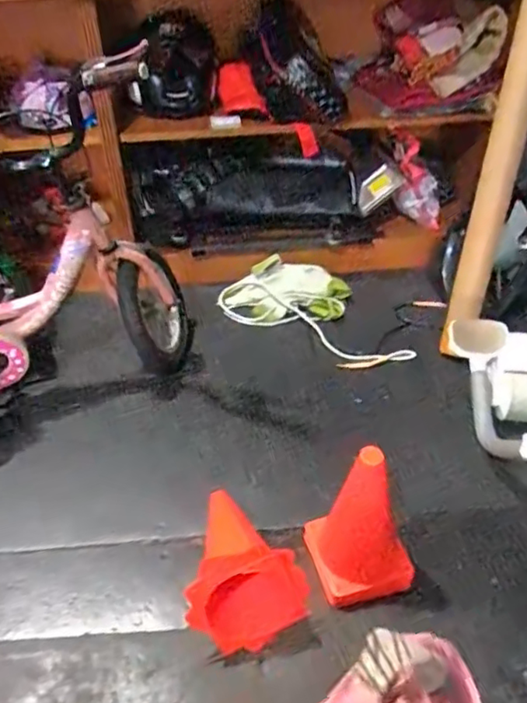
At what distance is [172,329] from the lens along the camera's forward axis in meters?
1.350

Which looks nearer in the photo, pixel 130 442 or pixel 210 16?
pixel 130 442

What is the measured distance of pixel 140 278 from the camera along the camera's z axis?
1.236 m

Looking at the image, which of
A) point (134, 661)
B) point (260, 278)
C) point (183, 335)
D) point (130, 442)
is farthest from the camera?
point (260, 278)

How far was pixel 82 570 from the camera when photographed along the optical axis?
97.7cm

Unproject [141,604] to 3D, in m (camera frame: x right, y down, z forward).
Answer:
(-0.197, 0.406, 0.934)

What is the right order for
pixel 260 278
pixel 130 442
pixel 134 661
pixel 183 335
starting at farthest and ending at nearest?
1. pixel 260 278
2. pixel 183 335
3. pixel 130 442
4. pixel 134 661

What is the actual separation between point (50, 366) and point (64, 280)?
0.253 meters

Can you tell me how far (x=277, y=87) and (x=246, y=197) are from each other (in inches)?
12.18

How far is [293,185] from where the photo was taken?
1.595 m

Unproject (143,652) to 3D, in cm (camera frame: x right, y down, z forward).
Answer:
(-18.0, 45.1, 87.2)

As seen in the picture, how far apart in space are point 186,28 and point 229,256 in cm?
56.3

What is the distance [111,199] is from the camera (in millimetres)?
1598

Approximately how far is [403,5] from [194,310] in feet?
3.174

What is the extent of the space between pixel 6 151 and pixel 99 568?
0.938 m

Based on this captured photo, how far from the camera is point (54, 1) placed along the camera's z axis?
1.160 m

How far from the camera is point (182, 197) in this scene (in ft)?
5.264

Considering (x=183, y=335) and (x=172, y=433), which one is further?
(x=183, y=335)

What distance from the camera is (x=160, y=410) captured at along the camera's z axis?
121.8 centimetres

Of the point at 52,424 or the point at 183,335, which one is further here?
the point at 183,335

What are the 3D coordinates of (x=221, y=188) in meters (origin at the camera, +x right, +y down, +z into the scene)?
(-0.114, -0.437, 1.584)

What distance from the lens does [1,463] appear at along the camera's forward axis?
3.749 feet

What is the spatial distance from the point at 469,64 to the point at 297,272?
0.656 meters
